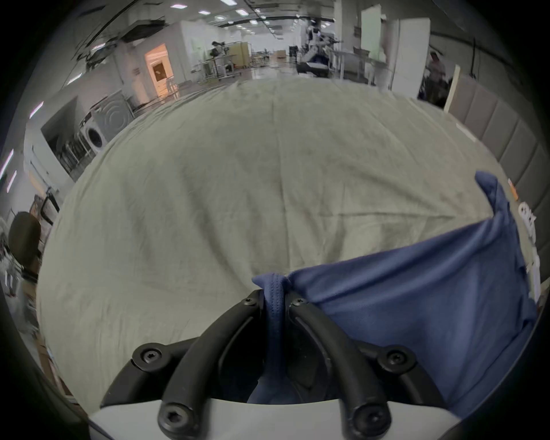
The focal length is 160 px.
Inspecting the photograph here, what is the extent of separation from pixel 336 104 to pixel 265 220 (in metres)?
0.345

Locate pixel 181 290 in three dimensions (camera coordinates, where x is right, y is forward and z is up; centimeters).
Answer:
(-7.3, 10.6, -5.4)

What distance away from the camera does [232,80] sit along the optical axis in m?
3.173

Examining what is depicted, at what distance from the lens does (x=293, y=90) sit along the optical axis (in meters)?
0.371

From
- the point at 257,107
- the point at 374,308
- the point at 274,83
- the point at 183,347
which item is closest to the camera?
the point at 183,347

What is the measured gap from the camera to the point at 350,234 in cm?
12.2

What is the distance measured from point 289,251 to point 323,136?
0.581 ft

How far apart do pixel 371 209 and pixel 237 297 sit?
135 millimetres

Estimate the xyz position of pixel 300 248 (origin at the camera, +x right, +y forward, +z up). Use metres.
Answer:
(0.019, 0.119, -0.021)

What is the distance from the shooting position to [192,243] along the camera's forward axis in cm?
12.7

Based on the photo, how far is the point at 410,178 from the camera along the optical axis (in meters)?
0.156

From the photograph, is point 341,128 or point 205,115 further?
point 205,115

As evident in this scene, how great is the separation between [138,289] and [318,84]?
0.688 m

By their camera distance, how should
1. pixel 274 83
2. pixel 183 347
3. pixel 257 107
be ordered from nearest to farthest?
pixel 183 347, pixel 257 107, pixel 274 83

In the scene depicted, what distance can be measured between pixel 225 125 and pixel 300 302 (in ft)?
0.961

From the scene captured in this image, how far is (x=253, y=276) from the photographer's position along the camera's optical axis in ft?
0.360

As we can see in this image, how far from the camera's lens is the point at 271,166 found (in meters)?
0.173

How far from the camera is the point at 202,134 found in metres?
0.241

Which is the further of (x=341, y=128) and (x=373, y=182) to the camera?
(x=341, y=128)

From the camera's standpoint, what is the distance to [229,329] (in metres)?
0.061

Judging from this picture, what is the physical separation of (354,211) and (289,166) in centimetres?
8.3

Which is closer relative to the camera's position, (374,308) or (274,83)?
(374,308)

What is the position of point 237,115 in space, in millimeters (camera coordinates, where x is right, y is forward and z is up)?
(-75, 277, 211)
